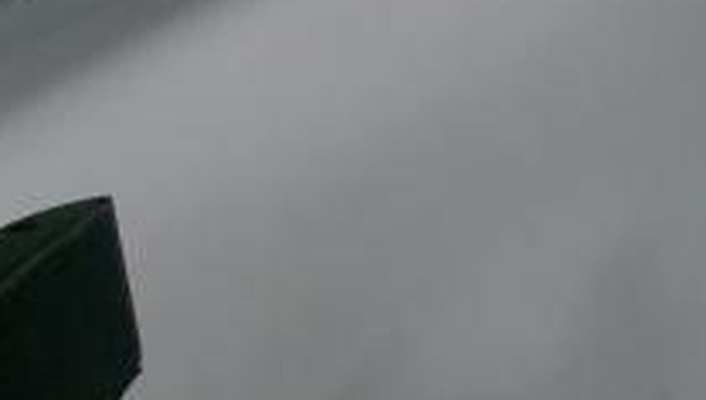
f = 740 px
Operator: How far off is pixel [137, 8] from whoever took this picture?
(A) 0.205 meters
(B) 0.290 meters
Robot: (A)
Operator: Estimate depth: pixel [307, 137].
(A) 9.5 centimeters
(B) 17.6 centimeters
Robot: (B)
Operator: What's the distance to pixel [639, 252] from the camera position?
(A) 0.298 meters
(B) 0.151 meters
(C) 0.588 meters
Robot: (B)
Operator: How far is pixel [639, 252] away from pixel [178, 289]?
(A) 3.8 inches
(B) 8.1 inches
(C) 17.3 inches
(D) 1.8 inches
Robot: (A)
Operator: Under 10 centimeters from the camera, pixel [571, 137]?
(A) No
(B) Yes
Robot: (A)
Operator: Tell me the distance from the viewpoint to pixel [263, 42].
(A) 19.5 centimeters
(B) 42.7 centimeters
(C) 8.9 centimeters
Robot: (A)
